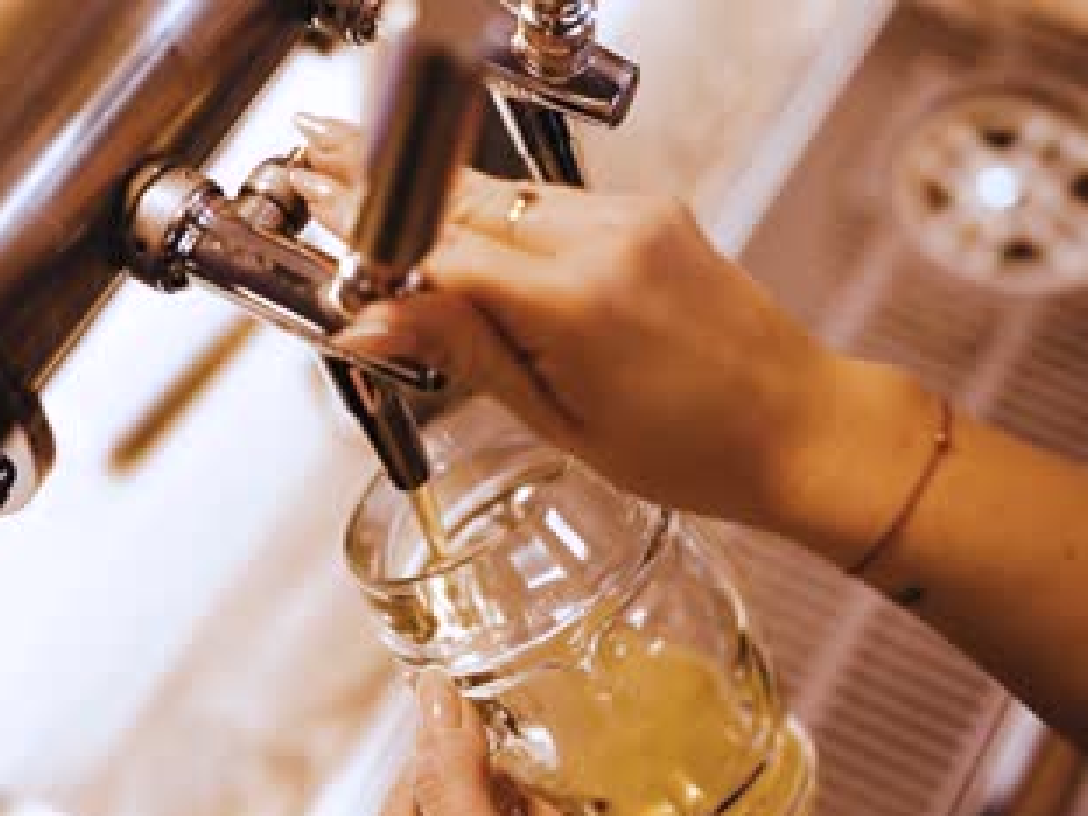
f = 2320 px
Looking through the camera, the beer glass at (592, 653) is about 64.8 cm away.
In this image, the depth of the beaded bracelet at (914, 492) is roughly 58.1 cm.
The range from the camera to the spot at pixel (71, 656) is 83.2 cm.
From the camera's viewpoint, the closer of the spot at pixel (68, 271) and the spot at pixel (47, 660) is the spot at pixel (68, 271).
